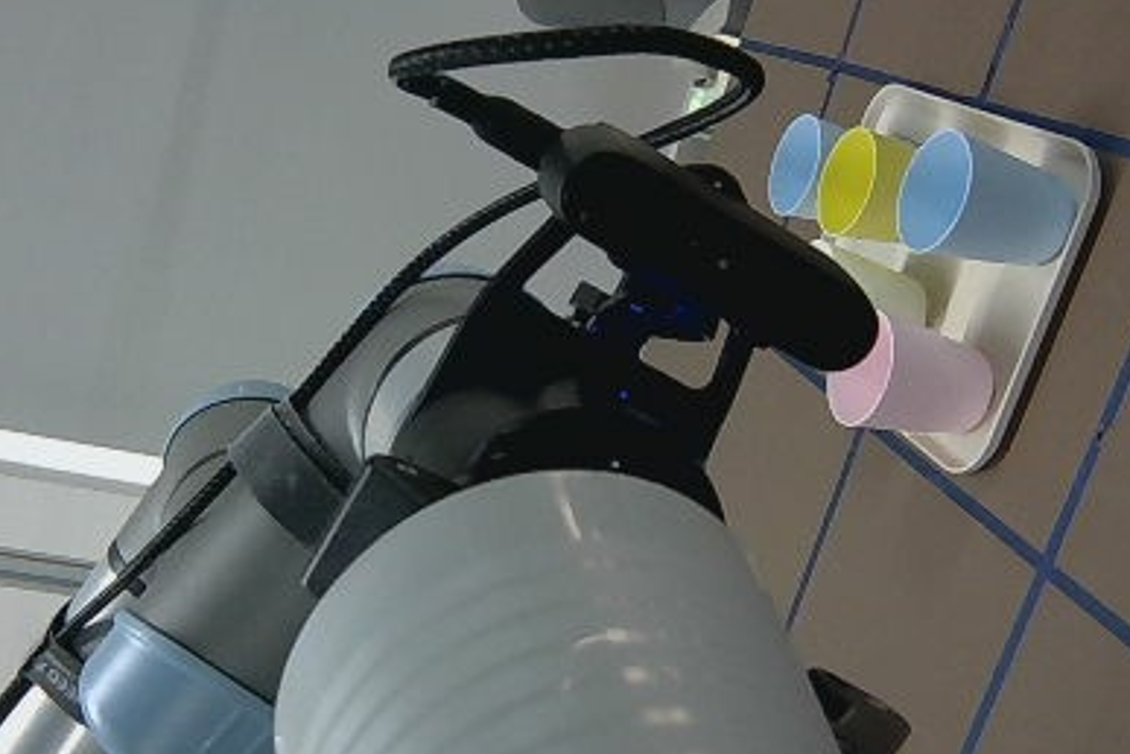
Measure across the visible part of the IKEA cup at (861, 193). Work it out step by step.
Real span ≈ 7.0 cm
Edges: (853, 234), (873, 134)
Apparent span = √((873 - 853)² + (234 - 134)²) = 102 px
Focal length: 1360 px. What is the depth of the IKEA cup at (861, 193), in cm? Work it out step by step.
Distance = focal length × real span / apparent span = 1360 × 7.0 / 102 = 93.3 cm
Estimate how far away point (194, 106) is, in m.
2.258
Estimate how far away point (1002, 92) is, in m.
0.925
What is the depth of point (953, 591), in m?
0.870
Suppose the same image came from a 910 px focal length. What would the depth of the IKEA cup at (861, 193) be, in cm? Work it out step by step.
Distance = focal length × real span / apparent span = 910 × 7.0 / 102 = 62.5 cm
